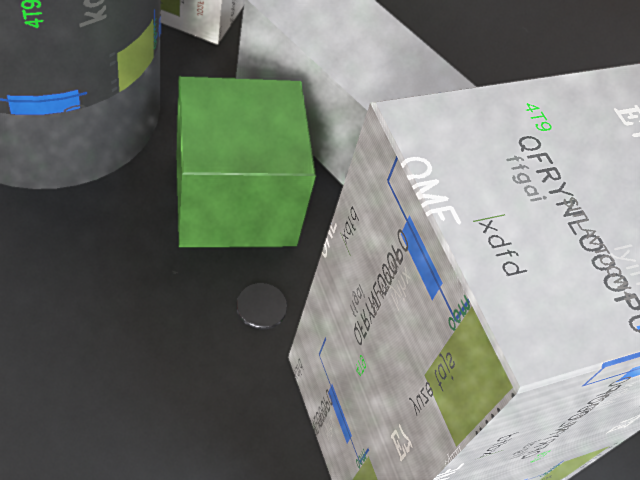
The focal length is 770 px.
(1) Which object lies further away from the lens, point (582, 433) or the cube at (242, 162)? Reply in plain English.
Solution: That's the cube at (242, 162).
(2) What's the camera's distance to the coin at (261, 306)? Reply in plain English.
Solution: Its depth is about 10.7 inches.
(3) Can you tell how far point (528, 289) is from the camera? Reply in plain English.
Solution: Around 5.5 inches.
(4) Which one is closer up, point (272, 230) or point (504, 306)? Reply in plain English.
Solution: Point (504, 306) is the nearer one.
(5) From this vantage point, how far off is point (435, 146)? Reply in plain English.
Solution: About 6.2 inches from the camera.
(6) What distance is point (474, 294) from the camera at? Reply in plain English.
Solution: Roughly 5.4 inches from the viewpoint.
